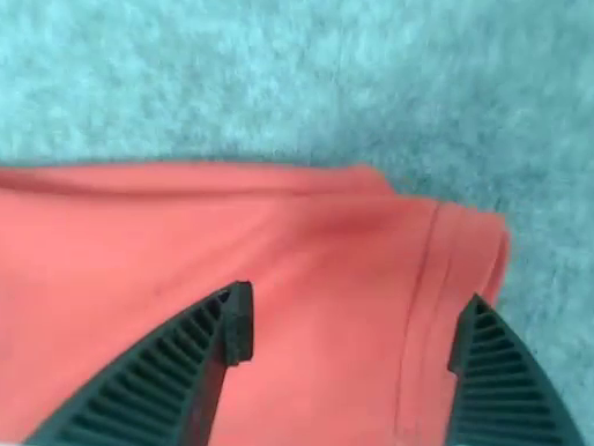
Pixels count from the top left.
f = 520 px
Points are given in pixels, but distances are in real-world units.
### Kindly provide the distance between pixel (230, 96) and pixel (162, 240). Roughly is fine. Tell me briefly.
The distance from pixel (230, 96) to pixel (162, 240) is 5 centimetres.

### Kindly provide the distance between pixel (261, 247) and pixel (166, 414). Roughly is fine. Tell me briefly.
The distance from pixel (261, 247) to pixel (166, 414) is 8 centimetres.

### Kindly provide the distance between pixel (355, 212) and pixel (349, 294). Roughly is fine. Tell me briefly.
The distance from pixel (355, 212) to pixel (349, 294) is 3 centimetres.

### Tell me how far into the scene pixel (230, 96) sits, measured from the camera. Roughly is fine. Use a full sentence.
The distance from the camera to pixel (230, 96) comes out to 18 centimetres.

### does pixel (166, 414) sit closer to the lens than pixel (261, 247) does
yep

